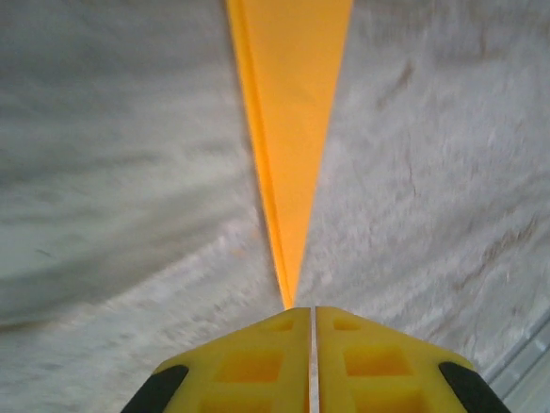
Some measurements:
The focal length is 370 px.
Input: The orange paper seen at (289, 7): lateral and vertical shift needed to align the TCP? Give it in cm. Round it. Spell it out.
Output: Left by one centimetre, then up by seven centimetres.
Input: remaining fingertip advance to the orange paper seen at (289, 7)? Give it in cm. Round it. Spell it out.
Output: Six centimetres.
